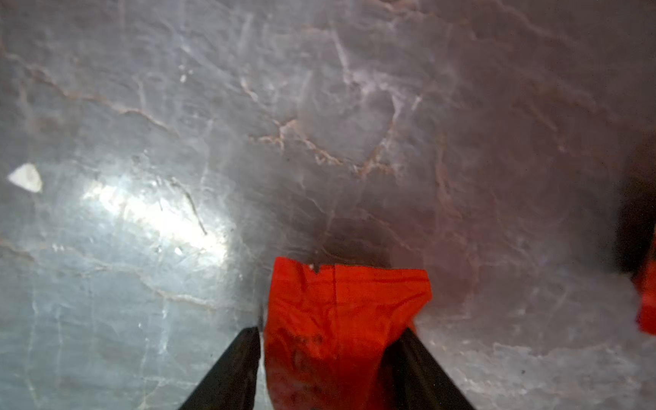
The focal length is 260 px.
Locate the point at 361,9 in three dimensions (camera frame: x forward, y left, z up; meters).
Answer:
(0.077, -0.010, 0.055)

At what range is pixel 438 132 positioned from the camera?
3.56 inches

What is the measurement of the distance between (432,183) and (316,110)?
49mm

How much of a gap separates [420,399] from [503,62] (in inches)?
3.98

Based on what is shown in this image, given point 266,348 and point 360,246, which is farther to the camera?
point 360,246

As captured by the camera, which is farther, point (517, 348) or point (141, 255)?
point (517, 348)

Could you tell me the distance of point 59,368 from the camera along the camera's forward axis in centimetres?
9.6

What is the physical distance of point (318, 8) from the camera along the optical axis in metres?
0.075

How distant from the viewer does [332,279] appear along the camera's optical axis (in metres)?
0.083

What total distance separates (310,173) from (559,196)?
0.099 metres

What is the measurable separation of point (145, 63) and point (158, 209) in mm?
42

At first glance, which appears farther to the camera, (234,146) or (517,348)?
(517,348)

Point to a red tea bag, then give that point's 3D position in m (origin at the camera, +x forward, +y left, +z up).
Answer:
(340, 302), at (0.079, -0.004, -0.028)

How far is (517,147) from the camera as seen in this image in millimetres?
96

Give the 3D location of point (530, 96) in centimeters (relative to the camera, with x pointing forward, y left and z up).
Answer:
(9.1, -7.1, 3.6)

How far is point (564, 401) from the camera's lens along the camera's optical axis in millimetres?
138

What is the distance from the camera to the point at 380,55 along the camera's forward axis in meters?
0.081

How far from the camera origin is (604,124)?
98mm
